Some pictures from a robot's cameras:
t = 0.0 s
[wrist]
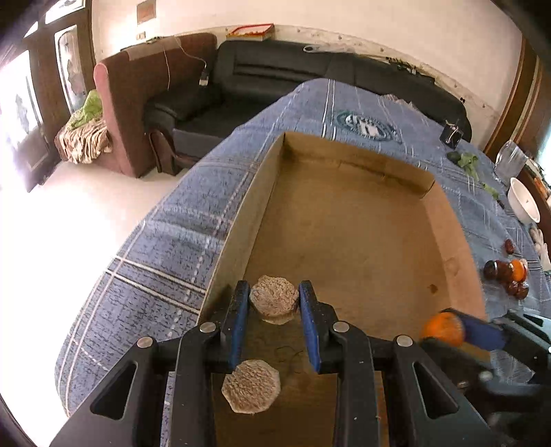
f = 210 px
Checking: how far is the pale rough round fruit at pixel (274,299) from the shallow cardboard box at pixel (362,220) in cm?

12.3 centimeters

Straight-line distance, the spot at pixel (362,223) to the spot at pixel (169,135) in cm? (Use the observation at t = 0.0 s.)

124.6 centimeters

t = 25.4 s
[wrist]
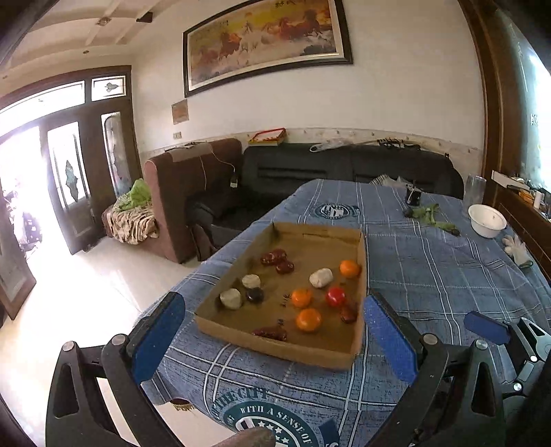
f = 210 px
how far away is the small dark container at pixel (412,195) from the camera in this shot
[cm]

59.8 centimeters

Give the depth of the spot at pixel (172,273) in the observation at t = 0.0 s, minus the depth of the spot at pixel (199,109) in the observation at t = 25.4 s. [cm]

-188.6 centimeters

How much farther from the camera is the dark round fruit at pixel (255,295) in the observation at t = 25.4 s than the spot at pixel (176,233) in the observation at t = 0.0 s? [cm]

14.2 centimeters

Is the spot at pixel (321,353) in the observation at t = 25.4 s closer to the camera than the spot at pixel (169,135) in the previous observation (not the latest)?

Yes

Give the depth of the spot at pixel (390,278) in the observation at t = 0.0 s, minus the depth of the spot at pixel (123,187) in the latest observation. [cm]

-248.3 centimeters

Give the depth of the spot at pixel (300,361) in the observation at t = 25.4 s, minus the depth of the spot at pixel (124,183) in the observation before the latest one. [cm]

-102.1 centimeters

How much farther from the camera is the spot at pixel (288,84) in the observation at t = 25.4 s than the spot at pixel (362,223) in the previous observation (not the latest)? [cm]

134.9 centimeters

